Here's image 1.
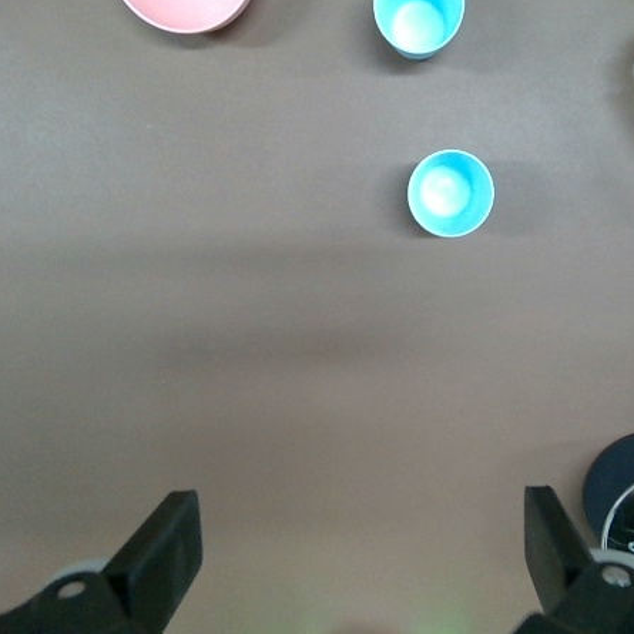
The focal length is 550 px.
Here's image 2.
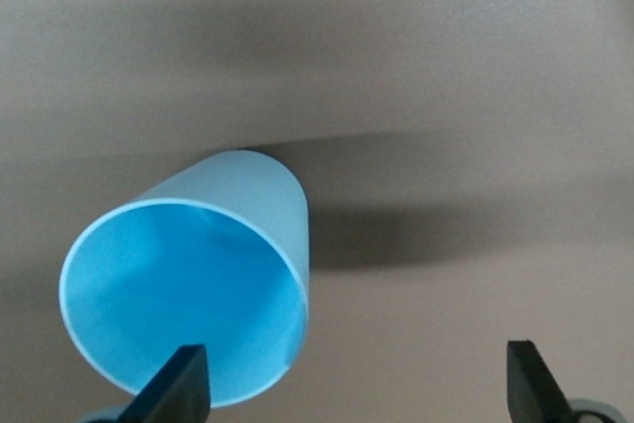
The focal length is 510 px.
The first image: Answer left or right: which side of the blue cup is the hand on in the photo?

left

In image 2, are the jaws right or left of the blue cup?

right

